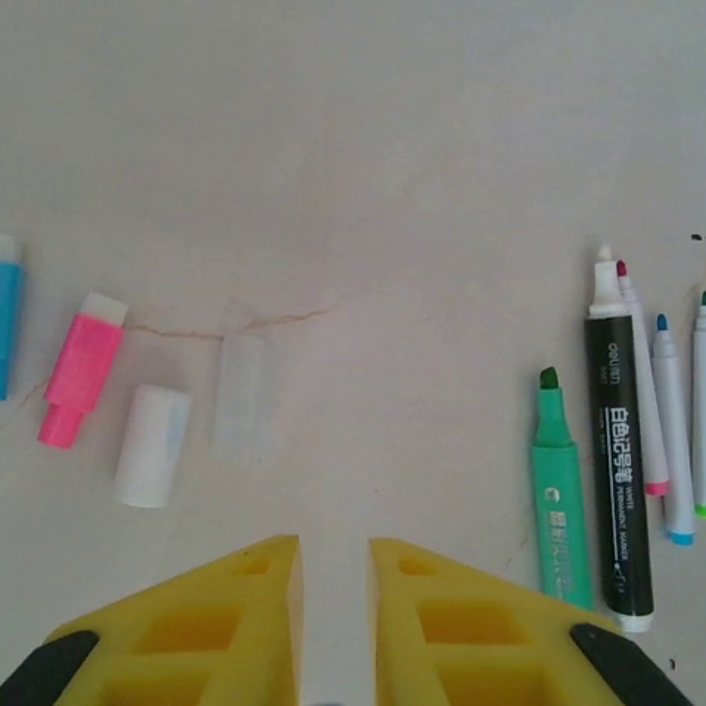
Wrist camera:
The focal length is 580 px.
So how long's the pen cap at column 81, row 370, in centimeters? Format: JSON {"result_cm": 4.1}
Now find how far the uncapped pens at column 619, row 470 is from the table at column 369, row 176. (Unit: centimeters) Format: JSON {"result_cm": 13.4}
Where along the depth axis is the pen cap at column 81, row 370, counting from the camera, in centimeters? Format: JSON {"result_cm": 14.9}
